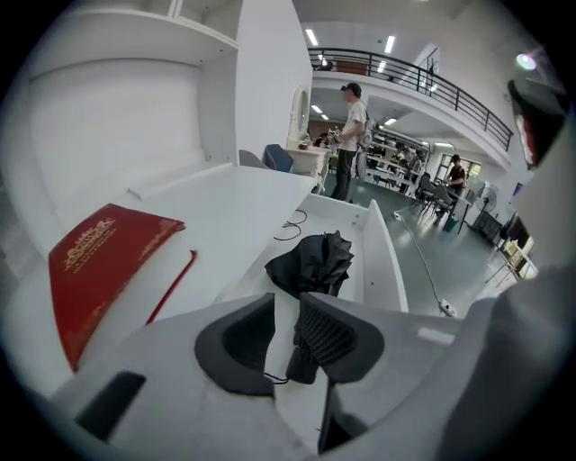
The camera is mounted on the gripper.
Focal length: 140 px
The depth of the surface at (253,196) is 33 centimetres.
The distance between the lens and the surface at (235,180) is 41 centimetres.
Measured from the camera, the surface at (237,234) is 21 centimetres away.
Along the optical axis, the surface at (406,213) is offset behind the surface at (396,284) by 214 centimetres.
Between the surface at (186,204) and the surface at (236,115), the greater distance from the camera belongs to the surface at (236,115).
